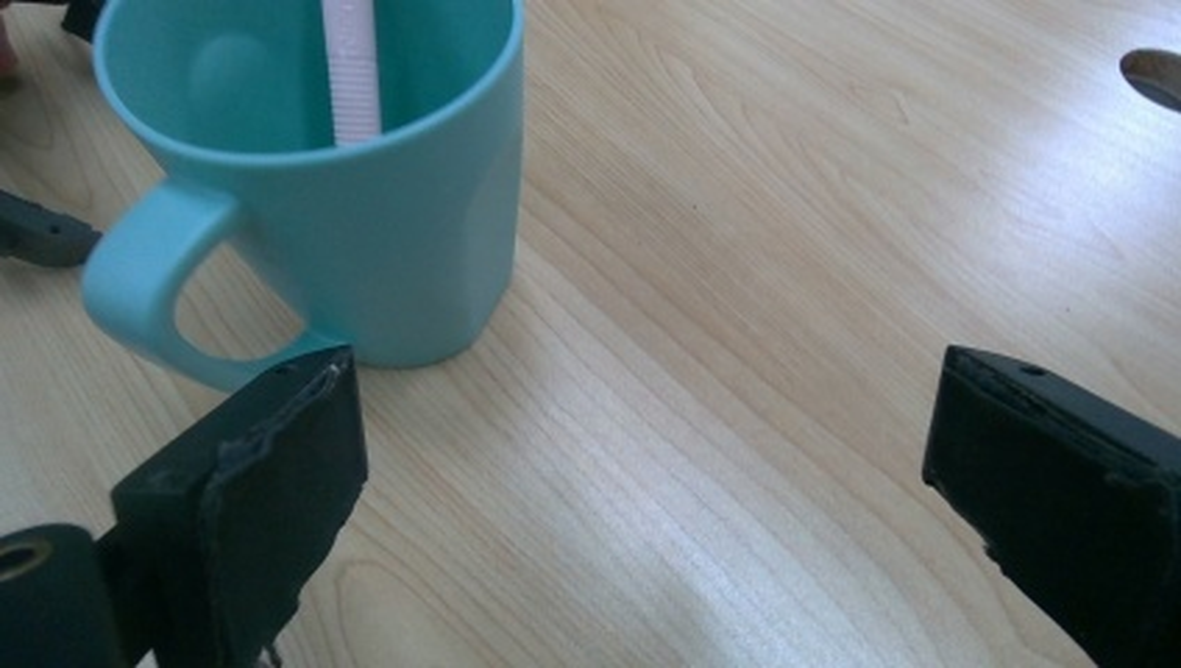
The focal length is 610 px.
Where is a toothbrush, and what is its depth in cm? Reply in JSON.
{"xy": [349, 37], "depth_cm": 15.5}
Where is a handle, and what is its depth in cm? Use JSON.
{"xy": [185, 215], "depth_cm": 11.3}
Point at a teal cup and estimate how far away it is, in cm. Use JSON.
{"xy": [371, 226], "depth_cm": 12.9}
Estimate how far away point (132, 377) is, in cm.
19.2
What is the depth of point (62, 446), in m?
0.180
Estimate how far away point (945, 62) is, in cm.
29.5
